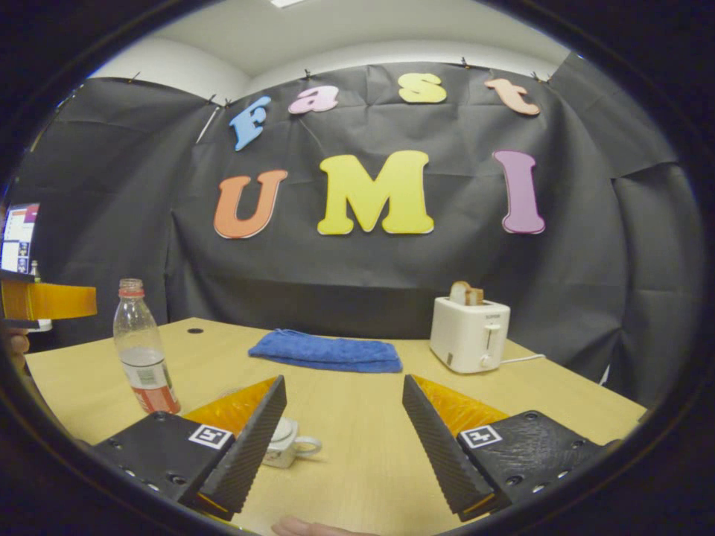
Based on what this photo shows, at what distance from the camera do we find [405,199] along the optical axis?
67.2 centimetres

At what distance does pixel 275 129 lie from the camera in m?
0.845

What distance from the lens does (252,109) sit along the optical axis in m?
0.912

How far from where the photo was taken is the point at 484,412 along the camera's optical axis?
0.080 meters

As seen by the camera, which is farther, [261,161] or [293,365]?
[261,161]

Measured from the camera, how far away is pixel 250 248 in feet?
2.498

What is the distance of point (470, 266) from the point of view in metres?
0.613

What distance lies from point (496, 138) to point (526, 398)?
32.35 inches

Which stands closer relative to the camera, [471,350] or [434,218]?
[471,350]

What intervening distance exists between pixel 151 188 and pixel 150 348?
1.011m

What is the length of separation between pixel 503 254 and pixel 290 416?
0.656m

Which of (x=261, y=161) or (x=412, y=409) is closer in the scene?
(x=412, y=409)

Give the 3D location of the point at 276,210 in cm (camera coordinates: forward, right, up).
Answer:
(76.7, -27.4, 22.5)

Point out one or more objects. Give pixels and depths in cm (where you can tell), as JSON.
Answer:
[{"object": "small white teapot", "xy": [285, 442], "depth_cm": 15.7}, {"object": "toaster", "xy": [468, 333], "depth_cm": 41.8}, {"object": "towel", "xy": [325, 351], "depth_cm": 52.2}, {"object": "bottle", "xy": [143, 350]}]

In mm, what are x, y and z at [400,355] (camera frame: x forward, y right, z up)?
(561, 109, -248)

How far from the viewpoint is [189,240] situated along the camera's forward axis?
0.794 metres

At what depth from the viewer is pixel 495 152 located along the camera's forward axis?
57.5cm

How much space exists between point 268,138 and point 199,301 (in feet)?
2.724
